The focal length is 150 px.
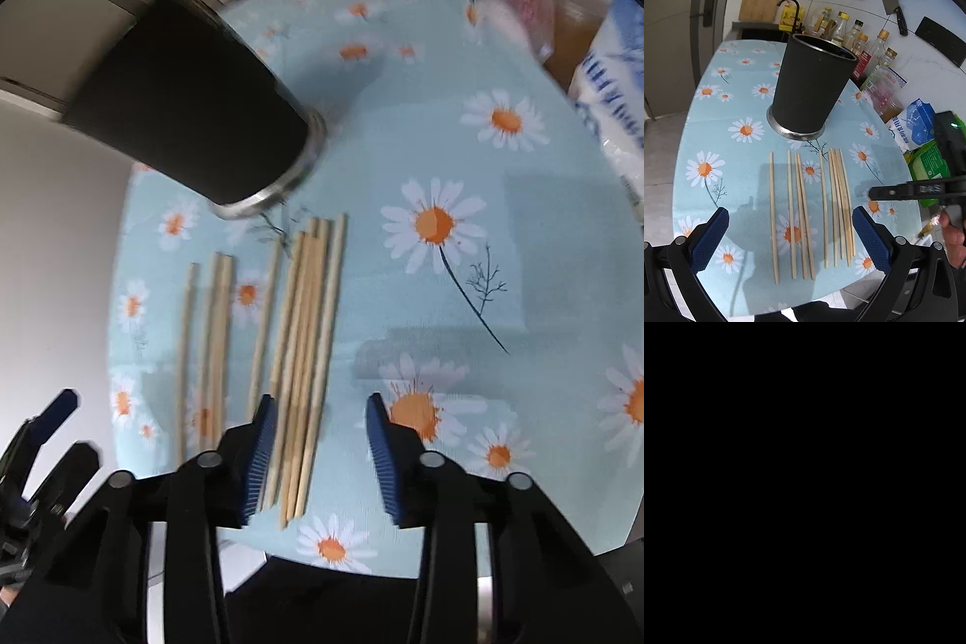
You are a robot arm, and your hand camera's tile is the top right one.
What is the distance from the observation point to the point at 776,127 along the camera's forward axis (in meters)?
0.269

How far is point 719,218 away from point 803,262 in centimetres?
14.0

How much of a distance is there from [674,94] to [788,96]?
1531mm

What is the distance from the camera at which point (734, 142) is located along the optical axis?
232 mm

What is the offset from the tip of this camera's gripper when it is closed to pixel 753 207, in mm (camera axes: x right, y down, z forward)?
(-57, 24, 62)

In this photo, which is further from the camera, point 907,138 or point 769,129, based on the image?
point 907,138

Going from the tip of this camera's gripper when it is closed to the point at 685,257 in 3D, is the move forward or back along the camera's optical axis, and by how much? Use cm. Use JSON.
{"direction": "back", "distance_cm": 8.4}

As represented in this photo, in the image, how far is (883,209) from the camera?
25.6cm

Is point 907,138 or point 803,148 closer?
point 803,148

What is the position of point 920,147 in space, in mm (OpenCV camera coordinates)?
(309, -38, 320)

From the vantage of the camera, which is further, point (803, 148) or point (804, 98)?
point (803, 148)

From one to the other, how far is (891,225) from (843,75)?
0.897ft

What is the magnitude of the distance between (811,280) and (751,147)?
22.1 cm

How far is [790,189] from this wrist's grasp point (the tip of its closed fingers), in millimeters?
92

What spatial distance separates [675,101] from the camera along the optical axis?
3.406ft

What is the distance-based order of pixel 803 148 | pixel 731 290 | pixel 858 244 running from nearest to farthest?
pixel 731 290, pixel 858 244, pixel 803 148

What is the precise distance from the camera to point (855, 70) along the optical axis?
463mm

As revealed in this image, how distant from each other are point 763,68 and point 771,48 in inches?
9.17

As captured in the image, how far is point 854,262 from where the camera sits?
0.618 feet

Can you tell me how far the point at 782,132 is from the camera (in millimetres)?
268

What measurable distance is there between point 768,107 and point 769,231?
24.0cm

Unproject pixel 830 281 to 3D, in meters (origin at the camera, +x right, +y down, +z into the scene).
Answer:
(0.040, 0.168, 0.165)

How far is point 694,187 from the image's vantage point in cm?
17.3

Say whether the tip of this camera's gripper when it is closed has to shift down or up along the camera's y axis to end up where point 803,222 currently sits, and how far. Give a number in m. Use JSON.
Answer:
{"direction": "down", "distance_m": 0.047}

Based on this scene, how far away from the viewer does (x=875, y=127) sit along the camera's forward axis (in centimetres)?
38.0

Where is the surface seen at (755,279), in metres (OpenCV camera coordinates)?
(-0.058, 0.147, 0.140)

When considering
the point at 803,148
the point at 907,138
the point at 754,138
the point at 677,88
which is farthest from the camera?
the point at 677,88
